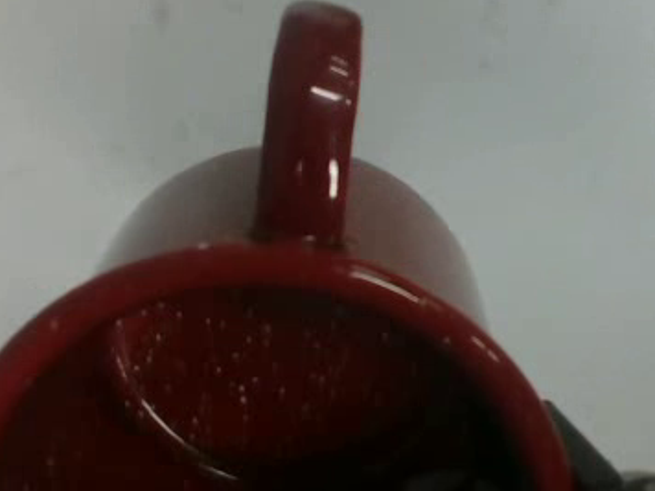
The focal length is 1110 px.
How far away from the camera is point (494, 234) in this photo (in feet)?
1.28

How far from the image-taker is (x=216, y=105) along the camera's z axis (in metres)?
0.40

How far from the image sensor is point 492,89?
0.39m

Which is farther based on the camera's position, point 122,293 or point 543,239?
point 543,239

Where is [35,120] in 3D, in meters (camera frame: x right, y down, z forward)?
(-0.107, -0.046, 0.413)

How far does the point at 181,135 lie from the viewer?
0.41 m

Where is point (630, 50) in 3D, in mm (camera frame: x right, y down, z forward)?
(104, -67, 384)

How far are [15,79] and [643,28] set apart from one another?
22.6 cm

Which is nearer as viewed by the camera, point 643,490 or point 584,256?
point 643,490

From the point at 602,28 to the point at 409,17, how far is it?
6.7cm

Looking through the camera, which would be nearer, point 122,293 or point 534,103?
point 122,293

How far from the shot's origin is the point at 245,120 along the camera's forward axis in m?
0.40

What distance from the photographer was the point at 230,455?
210 millimetres

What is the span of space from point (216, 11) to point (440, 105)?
0.09 meters

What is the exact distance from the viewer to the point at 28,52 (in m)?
0.41

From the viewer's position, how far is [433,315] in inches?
5.31

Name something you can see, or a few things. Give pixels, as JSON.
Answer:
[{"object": "red mug", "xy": [278, 427]}]

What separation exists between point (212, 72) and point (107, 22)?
0.04m
